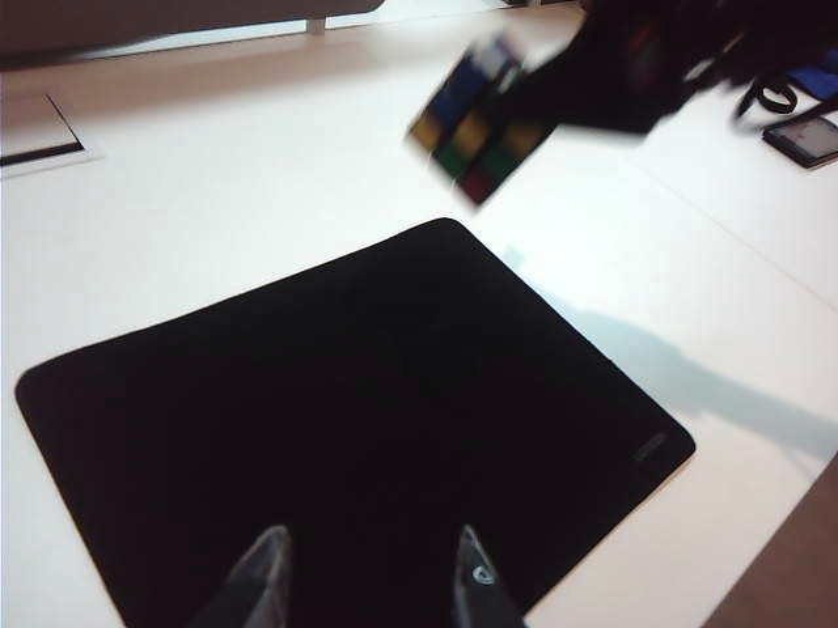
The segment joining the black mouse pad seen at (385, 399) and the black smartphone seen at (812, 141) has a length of 75.2 centimetres.
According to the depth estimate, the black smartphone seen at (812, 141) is 81.9 centimetres from the camera.
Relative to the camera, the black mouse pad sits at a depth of 40.7 centimetres.
